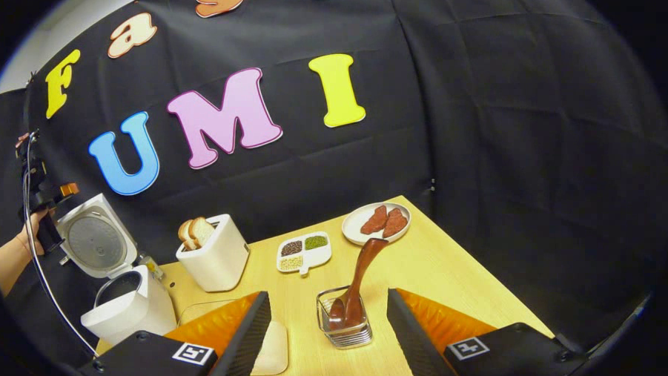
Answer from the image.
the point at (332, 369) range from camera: 27.4 cm.
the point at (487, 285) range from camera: 34.5 cm.
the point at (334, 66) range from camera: 74.3 cm.
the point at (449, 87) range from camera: 73.5 cm.
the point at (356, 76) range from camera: 77.3 cm.
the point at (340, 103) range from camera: 78.9 cm.
